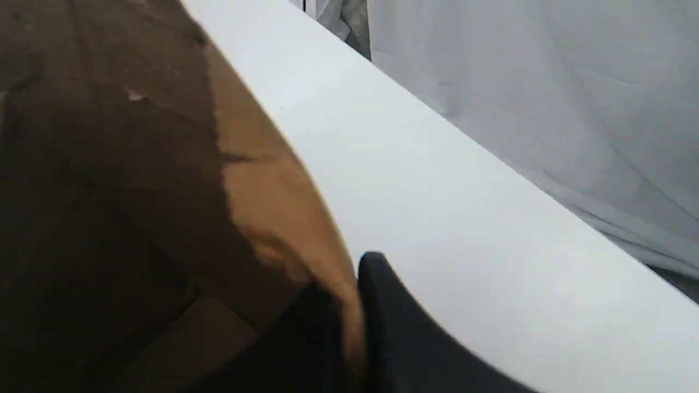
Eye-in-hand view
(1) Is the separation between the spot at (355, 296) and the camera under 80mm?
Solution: no
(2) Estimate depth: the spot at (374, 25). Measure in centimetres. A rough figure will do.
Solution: That's 161cm.
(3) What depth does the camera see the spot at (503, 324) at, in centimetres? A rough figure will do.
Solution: About 31cm from the camera.
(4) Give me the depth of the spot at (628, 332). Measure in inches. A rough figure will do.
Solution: 11in or so.
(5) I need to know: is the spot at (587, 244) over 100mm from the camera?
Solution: yes
